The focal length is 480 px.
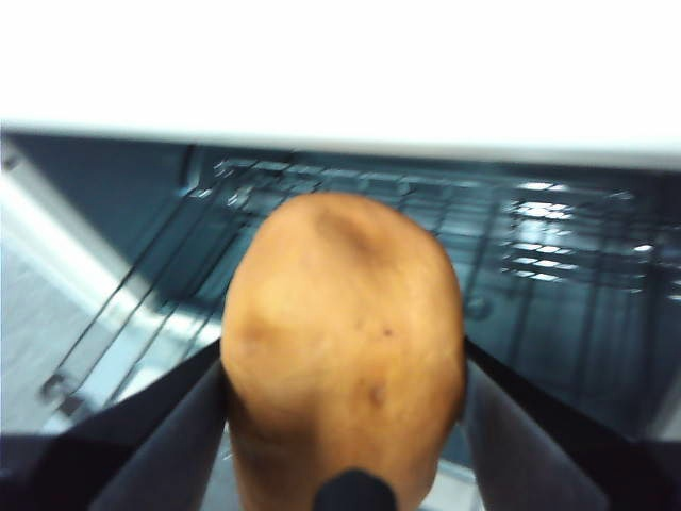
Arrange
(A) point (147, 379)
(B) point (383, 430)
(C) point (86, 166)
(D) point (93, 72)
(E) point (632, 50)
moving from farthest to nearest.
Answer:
(A) point (147, 379) > (C) point (86, 166) > (D) point (93, 72) > (B) point (383, 430) > (E) point (632, 50)

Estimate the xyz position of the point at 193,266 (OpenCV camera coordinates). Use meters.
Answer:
(-0.099, 0.008, 0.305)

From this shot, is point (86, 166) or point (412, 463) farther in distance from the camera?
point (86, 166)

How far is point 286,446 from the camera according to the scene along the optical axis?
97mm

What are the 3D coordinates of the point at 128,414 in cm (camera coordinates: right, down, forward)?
(-3.9, 2.9, 8.6)

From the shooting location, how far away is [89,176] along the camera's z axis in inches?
9.34

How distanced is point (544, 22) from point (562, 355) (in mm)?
207

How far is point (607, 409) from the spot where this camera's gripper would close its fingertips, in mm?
159

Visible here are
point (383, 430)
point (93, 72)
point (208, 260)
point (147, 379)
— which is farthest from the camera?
point (208, 260)

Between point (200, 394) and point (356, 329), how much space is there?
3.7cm

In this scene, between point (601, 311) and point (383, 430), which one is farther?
point (601, 311)

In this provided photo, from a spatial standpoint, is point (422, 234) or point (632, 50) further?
point (422, 234)

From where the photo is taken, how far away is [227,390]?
11.2 centimetres

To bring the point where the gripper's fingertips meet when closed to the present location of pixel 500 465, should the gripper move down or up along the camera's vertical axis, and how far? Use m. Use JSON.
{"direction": "down", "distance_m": 0.019}

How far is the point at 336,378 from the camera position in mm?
92

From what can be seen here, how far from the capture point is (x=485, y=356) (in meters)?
0.12

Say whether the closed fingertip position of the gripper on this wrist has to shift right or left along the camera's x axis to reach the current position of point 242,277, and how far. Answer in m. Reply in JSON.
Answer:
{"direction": "left", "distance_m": 0.023}

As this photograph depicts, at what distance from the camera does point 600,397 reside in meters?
0.23

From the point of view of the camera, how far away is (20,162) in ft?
0.67

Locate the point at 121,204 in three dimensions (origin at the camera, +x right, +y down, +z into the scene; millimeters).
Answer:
(-121, -26, 257)

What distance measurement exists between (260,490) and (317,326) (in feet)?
0.13

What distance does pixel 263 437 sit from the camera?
0.10m

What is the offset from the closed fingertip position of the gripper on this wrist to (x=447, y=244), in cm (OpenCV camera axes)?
(6.2, -3.2, 16.6)

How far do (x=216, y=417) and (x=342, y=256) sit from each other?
49 mm

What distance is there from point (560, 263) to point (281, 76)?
228 millimetres

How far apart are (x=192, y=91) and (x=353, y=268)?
0.170 feet

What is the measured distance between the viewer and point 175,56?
0.10 metres
